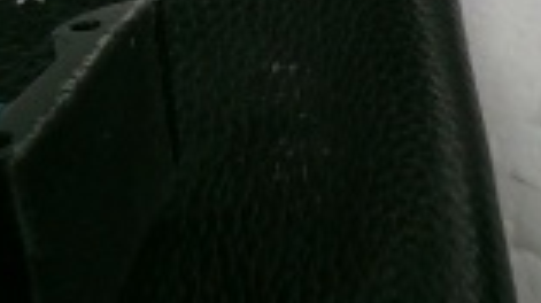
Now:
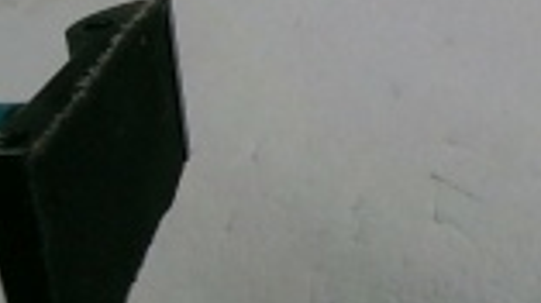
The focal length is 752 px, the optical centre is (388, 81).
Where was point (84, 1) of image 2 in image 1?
out of view
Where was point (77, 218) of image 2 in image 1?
on the gripper
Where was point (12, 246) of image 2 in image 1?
on the gripper
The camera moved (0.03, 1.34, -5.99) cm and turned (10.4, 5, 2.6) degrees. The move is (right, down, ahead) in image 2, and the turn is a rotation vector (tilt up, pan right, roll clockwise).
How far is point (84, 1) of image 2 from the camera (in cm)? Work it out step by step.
In image 1: out of view, so can't triangulate
Estimated depth ≈ 21.2 cm
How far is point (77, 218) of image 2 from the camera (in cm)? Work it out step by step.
In image 1: it moves with the camera, so can't triangulate
Estimated depth ≈ 7.8 cm
